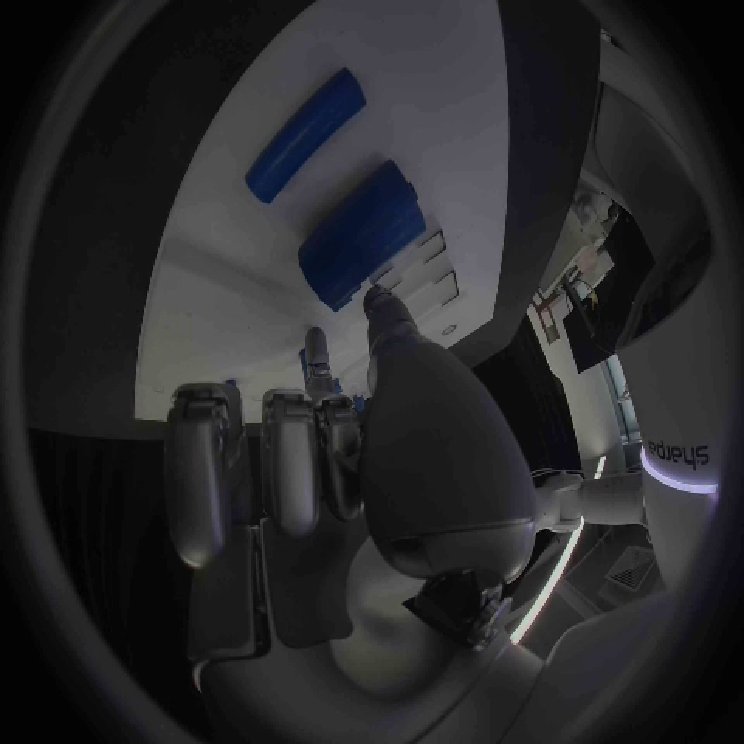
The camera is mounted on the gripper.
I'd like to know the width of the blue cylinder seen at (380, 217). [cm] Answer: 3.1
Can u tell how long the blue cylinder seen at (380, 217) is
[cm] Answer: 6.0
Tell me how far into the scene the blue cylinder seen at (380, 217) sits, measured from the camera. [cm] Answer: 8.2
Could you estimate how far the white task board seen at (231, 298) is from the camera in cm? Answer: 10.0
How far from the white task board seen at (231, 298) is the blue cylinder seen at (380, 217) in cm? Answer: 8.7
